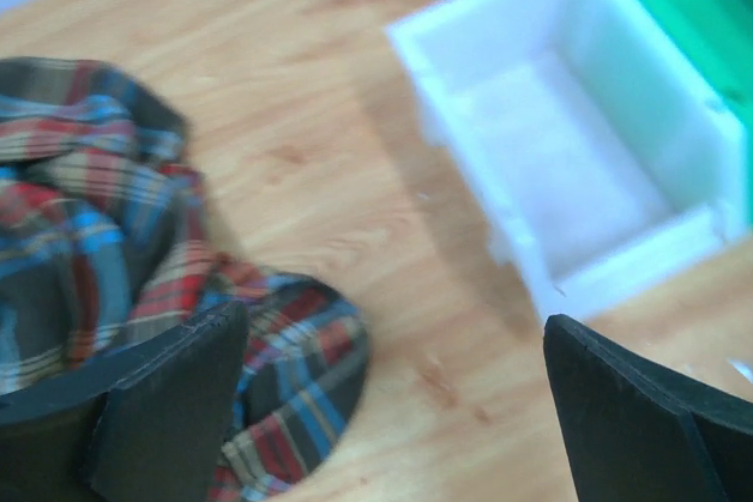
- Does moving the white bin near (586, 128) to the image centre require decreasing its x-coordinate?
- Yes.
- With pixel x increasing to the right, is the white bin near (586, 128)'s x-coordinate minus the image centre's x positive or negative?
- Positive.
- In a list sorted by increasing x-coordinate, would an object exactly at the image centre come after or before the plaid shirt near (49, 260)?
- After.
